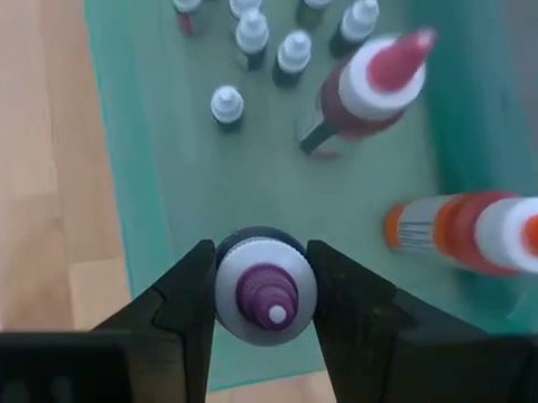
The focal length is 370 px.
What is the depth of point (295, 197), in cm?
22.7
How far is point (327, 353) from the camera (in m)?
0.08
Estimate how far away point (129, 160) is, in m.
0.23
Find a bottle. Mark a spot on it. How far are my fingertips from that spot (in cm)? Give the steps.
Where the fingertips would meet: at (253, 263), depth ≈ 10.9 cm
Bottle: at (372, 85), depth ≈ 13.0 cm
Forward = object depth - fingertip depth = 13.0 - 10.9 = 2.1 cm
Right of the fingertips ≈ 4.5 cm
Down from the fingertips ≈ -6.0 cm
Total distance = √(forward² + right² + down²) = √(2.1² + 4.5² + (-6.0)²) = 7.8 cm
